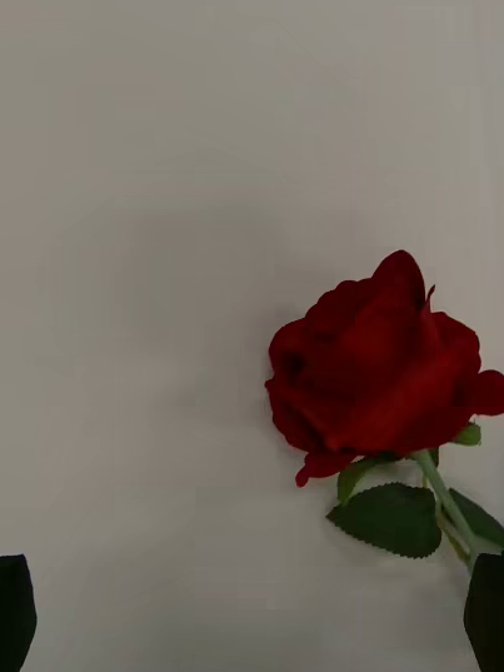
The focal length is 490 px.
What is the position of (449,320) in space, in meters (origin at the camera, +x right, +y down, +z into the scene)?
(0.070, -0.005, 0.173)

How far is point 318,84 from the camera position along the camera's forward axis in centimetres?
24.3

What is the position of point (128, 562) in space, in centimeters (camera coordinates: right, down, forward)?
(-5.0, 9.2, 19.9)

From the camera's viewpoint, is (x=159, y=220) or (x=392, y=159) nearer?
(x=159, y=220)

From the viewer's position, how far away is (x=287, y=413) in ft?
0.654

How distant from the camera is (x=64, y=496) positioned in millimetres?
192

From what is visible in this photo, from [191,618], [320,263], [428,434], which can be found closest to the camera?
[428,434]

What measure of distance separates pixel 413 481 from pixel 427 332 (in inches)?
4.59

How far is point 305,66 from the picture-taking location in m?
0.241

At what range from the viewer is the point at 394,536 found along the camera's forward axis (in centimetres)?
22.5

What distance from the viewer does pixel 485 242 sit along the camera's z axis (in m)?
0.277

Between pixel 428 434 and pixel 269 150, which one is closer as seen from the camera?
pixel 428 434

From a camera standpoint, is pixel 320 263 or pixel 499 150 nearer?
pixel 320 263

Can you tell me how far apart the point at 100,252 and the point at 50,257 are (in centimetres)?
1.9

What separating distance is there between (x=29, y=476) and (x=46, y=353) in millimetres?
47

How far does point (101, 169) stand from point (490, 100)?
0.231 metres

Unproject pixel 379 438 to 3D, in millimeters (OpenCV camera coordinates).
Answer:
(44, 35, 169)

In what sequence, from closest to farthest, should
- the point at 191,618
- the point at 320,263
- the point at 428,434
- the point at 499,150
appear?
the point at 428,434, the point at 191,618, the point at 320,263, the point at 499,150

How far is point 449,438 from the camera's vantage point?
0.552ft

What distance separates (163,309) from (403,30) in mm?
206

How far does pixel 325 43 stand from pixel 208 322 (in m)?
0.157

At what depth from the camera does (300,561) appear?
226 mm

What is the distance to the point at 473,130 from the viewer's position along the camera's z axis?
0.915ft
